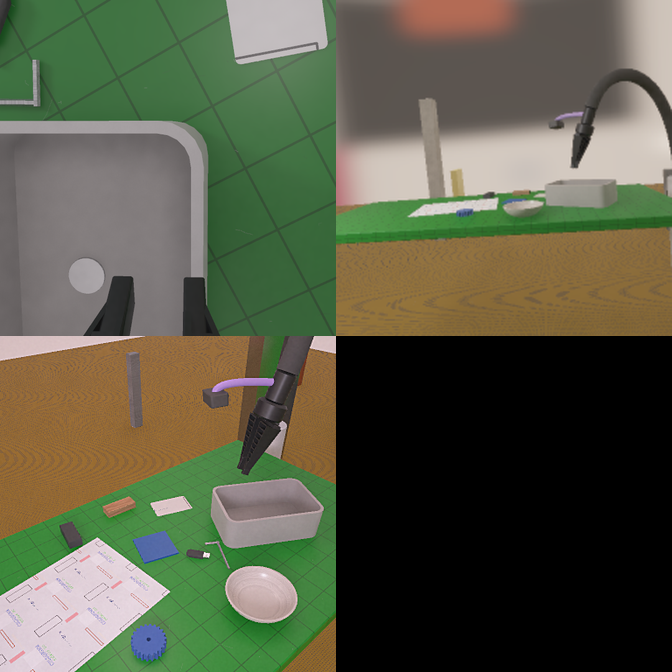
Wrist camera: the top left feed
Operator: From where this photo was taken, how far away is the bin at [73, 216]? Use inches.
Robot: 10.3 inches
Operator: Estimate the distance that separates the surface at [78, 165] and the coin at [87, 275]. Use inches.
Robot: 2.8 inches
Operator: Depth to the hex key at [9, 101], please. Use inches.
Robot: 10.1 inches
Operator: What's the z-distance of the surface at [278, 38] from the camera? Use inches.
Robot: 9.2 inches
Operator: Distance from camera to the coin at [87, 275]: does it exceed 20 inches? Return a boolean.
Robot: false
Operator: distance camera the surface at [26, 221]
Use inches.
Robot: 10.5 inches
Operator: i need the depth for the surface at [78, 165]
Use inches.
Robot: 10.1 inches
